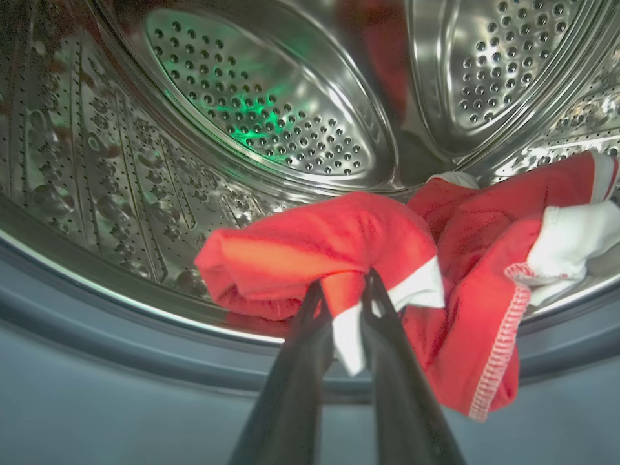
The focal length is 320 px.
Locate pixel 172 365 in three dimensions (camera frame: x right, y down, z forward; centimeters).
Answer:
(-7.5, 7.3, 18.1)

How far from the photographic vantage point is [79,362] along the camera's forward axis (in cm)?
16.2

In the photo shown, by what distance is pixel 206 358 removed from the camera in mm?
187

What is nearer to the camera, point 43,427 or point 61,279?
point 43,427

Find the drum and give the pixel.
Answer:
(268, 110)

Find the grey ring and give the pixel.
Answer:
(62, 336)

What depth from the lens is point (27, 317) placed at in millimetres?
157

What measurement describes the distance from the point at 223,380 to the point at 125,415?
0.047 m

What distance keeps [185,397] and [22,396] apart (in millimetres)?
67

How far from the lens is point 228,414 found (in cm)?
16.8

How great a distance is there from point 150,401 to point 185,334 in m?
0.039

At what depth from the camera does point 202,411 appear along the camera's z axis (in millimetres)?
168

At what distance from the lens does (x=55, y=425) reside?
0.459 feet

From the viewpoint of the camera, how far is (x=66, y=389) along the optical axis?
0.495 ft

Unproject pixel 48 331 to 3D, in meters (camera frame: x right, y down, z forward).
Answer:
(-0.125, 0.048, 0.161)

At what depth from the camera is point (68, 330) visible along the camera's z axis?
0.167 metres
